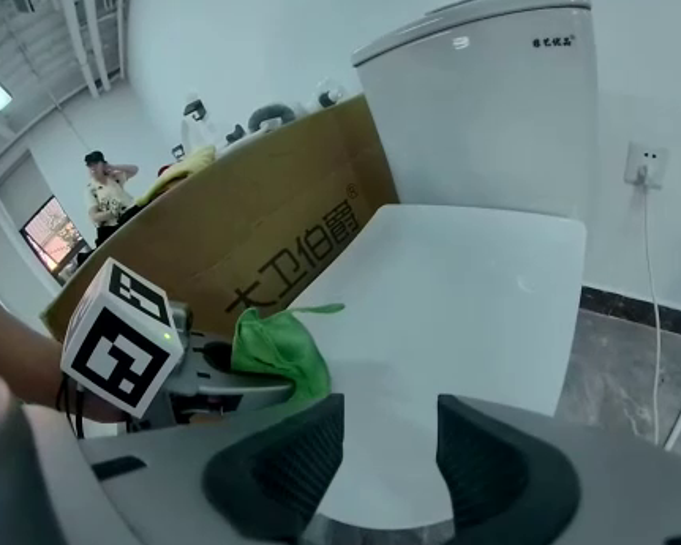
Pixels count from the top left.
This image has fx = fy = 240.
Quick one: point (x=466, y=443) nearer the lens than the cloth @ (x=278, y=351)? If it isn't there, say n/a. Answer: Yes
